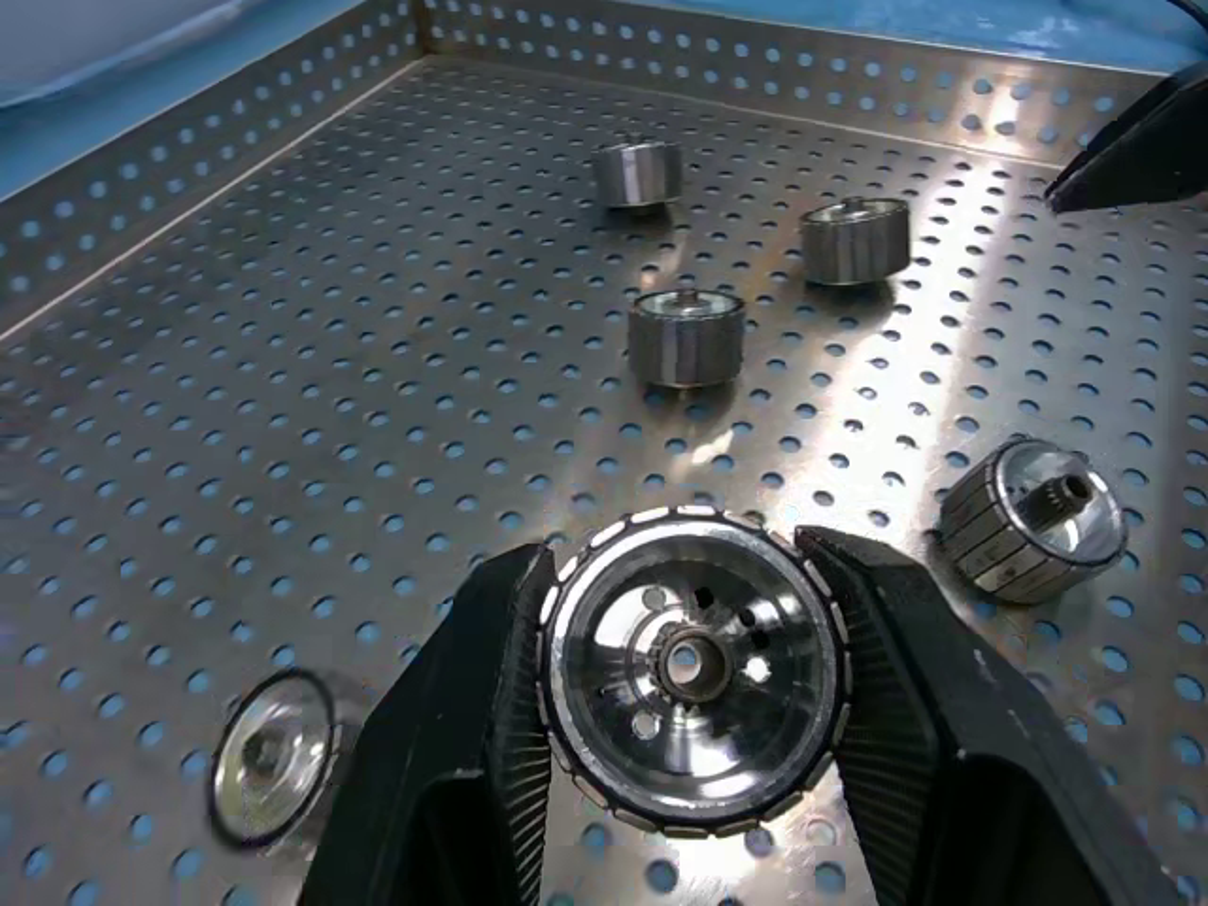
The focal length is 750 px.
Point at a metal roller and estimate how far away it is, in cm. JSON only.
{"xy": [1033, 520], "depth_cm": 17.1}
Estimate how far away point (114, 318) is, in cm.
28.9
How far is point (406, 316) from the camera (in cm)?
27.6
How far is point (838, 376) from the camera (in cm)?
24.4
